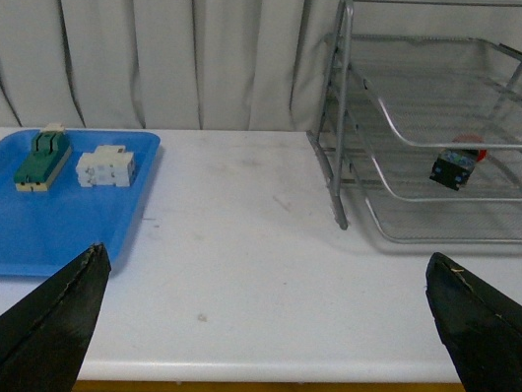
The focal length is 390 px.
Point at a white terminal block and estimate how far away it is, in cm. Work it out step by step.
Pixel: (106, 167)
Endpoints: (77, 165), (135, 165)
Size in pixels = 135 - 77 = 58 px
Physical size ~ 8.4 cm
Depth = focal length * physical size / size in pixels = 390 * 8.4 / 58 = 56.5 cm
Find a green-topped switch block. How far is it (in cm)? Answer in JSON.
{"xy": [41, 158], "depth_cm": 60.1}
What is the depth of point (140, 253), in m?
0.47
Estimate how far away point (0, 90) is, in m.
0.72
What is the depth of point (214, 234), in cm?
50.6
